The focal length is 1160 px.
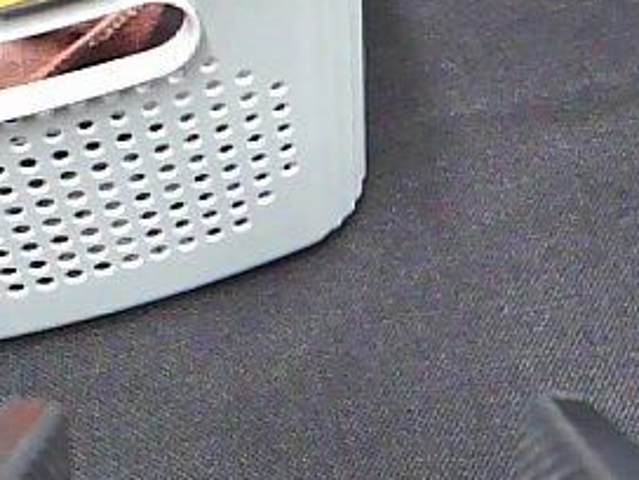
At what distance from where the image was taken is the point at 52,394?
0.419m

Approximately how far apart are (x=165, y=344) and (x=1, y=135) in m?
0.117

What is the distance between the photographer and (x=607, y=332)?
418 mm

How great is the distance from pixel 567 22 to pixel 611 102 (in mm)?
52

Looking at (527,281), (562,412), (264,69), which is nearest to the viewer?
(562,412)

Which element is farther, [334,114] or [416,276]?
[416,276]

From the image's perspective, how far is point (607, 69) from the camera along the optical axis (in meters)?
0.497

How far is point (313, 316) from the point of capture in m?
0.431

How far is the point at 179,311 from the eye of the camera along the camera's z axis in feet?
1.433

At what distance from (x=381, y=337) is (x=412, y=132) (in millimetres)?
101

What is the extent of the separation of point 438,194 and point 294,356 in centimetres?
9.2

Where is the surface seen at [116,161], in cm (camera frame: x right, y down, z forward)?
(-6.4, -2.5, 36.4)

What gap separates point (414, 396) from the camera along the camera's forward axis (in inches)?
16.05

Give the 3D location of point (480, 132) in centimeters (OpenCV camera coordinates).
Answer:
(6.7, -4.4, 48.1)

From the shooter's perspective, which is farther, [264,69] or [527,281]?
[527,281]

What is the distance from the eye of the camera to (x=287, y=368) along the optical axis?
0.419 meters

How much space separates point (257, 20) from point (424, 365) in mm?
144

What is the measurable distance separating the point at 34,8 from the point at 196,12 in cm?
4.5

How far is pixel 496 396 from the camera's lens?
40.6 centimetres

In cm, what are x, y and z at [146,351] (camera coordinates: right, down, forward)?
(-6.3, 4.1, 42.7)

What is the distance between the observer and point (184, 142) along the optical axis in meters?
0.368

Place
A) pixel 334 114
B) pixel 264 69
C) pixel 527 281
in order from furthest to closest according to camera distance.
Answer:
pixel 527 281 → pixel 334 114 → pixel 264 69
